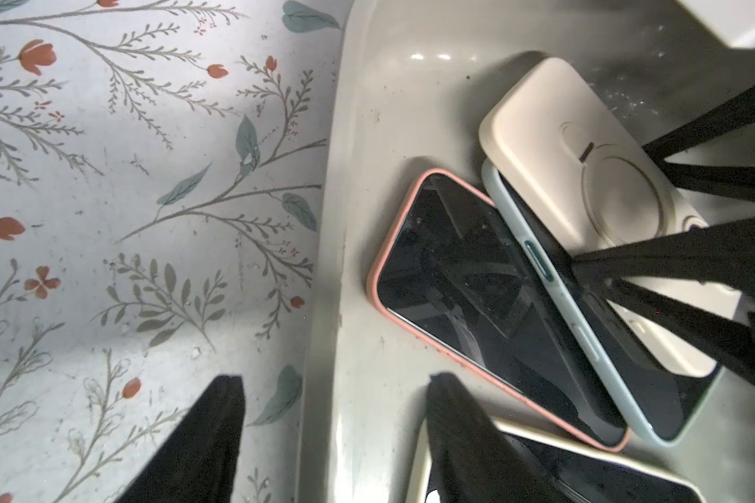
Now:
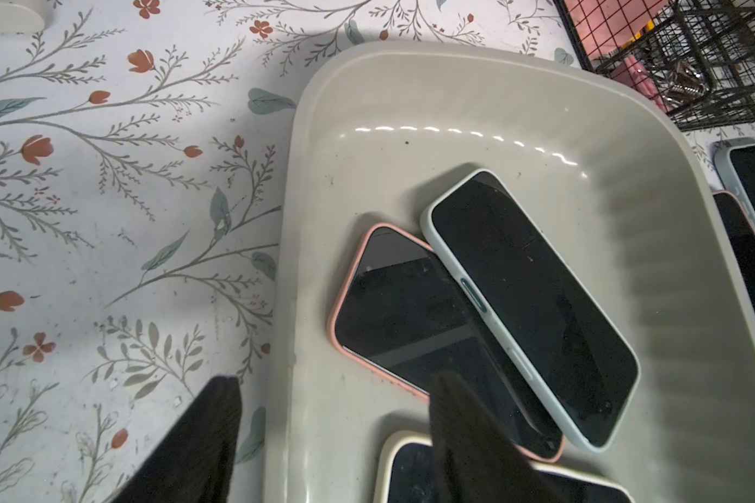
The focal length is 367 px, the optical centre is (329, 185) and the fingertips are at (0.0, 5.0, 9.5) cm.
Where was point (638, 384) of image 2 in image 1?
[721, 377]
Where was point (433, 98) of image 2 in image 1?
[505, 19]
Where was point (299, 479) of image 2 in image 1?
[331, 446]
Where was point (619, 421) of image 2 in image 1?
[695, 415]
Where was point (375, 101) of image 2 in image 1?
[436, 18]
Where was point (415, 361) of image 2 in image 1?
[464, 331]
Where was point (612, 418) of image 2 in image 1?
[687, 411]
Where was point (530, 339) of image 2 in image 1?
[602, 316]
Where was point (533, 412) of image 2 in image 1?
[597, 395]
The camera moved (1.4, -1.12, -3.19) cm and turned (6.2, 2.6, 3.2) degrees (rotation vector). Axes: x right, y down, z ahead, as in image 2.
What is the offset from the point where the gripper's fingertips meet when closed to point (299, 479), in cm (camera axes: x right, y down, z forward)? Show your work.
Same point in image 1: (331, 446)
Lens distortion: small, but non-square pixels can throw off triangulation
Depth by eye ~ 17.6 cm
Right of the camera ~ -1.5 cm
Down from the camera ~ 13.2 cm
Offset = (right, down, depth) - fingertips = (-1.5, 13.2, 17.6) - (0.0, 5.0, 9.5) = (-1.5, 8.2, 8.1) cm
Between the fingers? no
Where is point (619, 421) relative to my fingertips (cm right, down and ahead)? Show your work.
Same point in image 1: (695, 415)
Lens distortion: small
Corrected for the turn = (695, 415) rotated by (-6.2, -2.6, -3.2) degrees = (701, 440)
Parallax in x = 701 - 619 = 82 px
Pixels from centre = 701 - 329 = 372 px
Depth = (focal length * move right - pixels from centre * move ahead) / parallax = (367 * 1.4 - 372 * (-3.19)) / 82 = (513.8 - (-1186.68)) / 82 = 1700.48 / 82 = 20.7 cm
Right of the camera ~ 16.4 cm
Down from the camera ~ 12.5 cm
Offset = (right, down, depth) - fingertips = (16.4, 12.5, 20.7) - (0.0, 5.0, 9.5) = (16.4, 7.5, 11.2) cm
Between the fingers? no
